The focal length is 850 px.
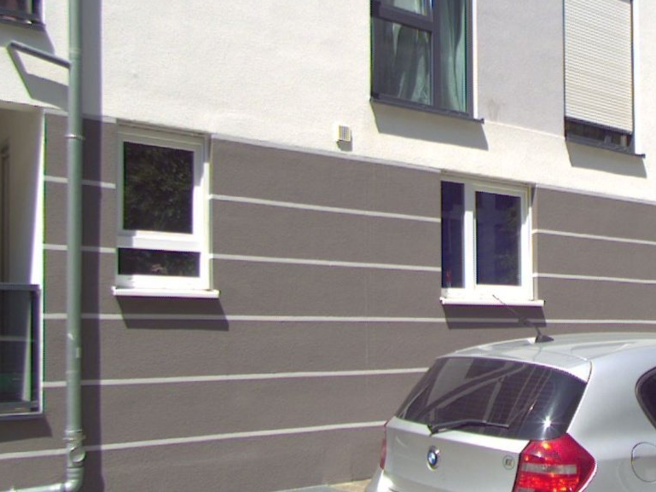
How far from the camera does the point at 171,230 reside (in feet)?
24.6

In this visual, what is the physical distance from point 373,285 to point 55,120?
10.1 feet

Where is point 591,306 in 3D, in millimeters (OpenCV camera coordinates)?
(3184, 692, 9872)

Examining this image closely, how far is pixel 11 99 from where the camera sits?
6.88 meters

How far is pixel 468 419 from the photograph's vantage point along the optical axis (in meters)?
4.46

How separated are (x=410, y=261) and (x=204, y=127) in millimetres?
2348

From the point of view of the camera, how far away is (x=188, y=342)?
736 centimetres

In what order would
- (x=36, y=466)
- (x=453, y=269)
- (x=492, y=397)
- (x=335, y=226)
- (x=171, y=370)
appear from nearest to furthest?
(x=492, y=397)
(x=36, y=466)
(x=171, y=370)
(x=335, y=226)
(x=453, y=269)

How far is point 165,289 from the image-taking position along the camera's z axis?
7.39 metres

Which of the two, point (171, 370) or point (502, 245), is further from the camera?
point (502, 245)

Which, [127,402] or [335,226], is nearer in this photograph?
[127,402]

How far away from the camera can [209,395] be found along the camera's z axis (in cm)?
740

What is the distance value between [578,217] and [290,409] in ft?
14.2

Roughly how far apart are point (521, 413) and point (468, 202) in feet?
17.2

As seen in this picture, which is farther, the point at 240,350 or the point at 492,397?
the point at 240,350

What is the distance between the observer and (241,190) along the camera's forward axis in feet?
25.4

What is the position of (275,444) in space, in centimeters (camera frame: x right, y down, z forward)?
(-45, 171, 766)

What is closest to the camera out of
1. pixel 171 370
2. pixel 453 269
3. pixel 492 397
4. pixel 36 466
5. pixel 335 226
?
pixel 492 397

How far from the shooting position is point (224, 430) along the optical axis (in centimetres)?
743

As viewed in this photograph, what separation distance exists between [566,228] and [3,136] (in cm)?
584

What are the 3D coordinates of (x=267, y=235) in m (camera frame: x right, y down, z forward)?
(-0.51, -0.08, 7.81)

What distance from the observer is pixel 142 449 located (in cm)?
710

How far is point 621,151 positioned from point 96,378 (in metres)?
6.73
